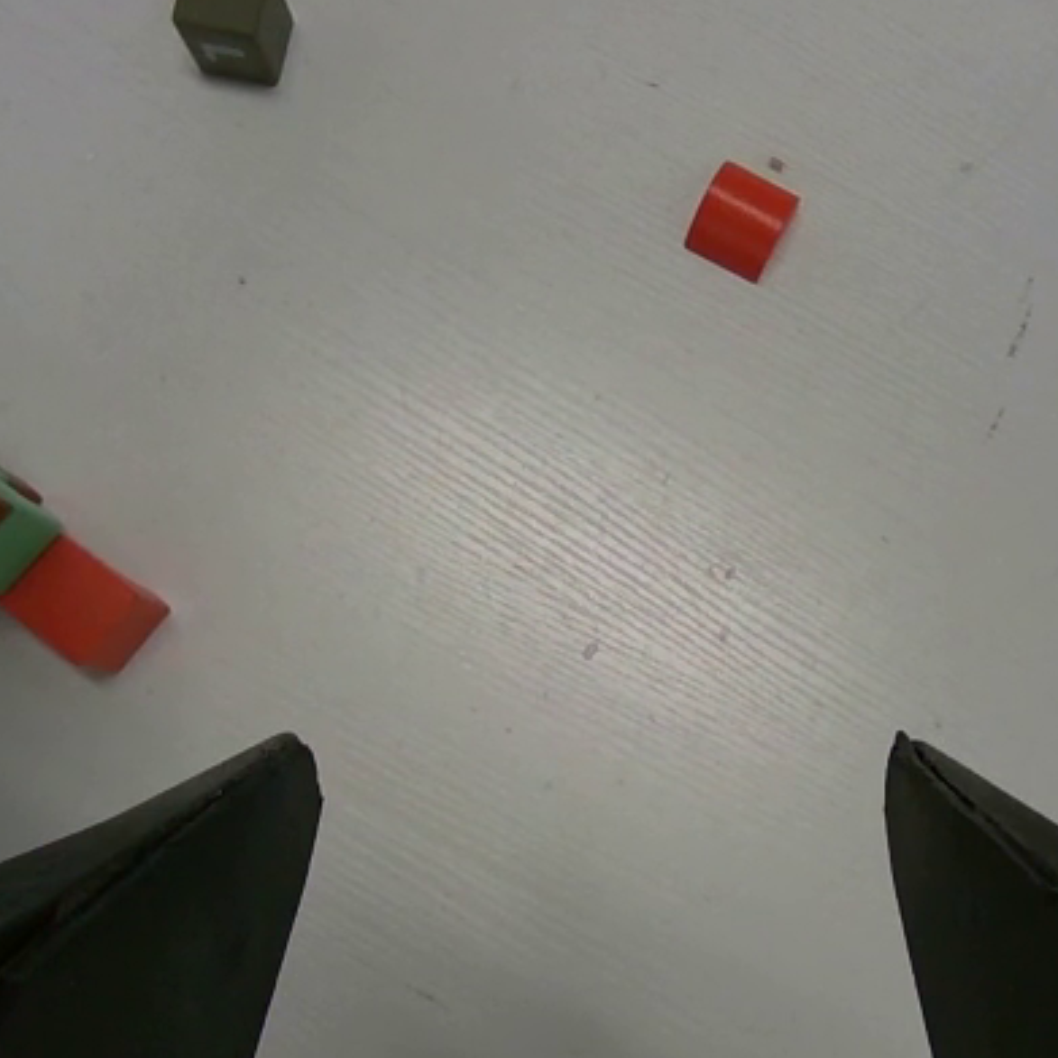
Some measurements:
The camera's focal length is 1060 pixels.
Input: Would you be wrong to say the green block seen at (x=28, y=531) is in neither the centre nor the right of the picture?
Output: no
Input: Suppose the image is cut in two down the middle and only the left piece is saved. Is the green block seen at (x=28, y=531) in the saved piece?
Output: yes
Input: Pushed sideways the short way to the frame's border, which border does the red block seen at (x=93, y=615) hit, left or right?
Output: left
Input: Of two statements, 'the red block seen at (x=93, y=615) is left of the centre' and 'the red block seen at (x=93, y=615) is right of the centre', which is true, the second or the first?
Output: the first
